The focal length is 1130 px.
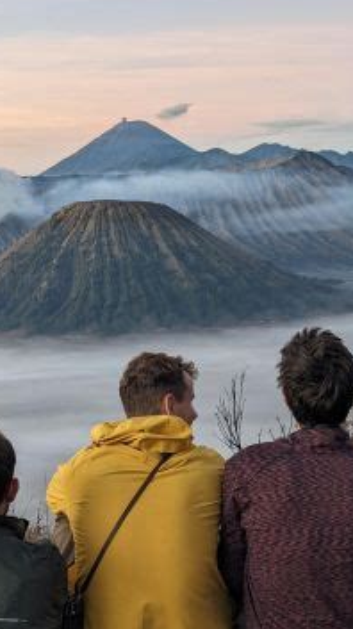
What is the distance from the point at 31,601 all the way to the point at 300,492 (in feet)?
3.05

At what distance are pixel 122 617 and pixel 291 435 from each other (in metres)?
0.80

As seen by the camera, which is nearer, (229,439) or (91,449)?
(91,449)

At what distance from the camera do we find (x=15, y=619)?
3.18 metres

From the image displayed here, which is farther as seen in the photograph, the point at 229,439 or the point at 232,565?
the point at 229,439

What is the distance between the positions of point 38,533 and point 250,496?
398 centimetres

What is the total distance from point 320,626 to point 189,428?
766 millimetres

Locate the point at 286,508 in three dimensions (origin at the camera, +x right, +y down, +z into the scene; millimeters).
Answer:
(348, 618, 3577)

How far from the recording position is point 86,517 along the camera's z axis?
3555mm

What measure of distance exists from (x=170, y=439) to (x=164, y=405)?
0.14 meters

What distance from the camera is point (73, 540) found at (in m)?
3.58

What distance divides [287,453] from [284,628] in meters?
0.57

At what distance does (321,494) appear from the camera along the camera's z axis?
358 centimetres

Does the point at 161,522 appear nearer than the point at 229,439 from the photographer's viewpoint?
Yes

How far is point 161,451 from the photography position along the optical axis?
11.8ft

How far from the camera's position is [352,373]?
3.61m

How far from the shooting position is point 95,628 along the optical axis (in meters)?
3.54

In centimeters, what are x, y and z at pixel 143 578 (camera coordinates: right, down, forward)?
(-10, 83, 352)

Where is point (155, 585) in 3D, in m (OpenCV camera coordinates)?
(-0.06, 0.85, 3.52)

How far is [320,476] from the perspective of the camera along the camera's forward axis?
3595mm

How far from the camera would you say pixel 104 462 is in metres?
3.59
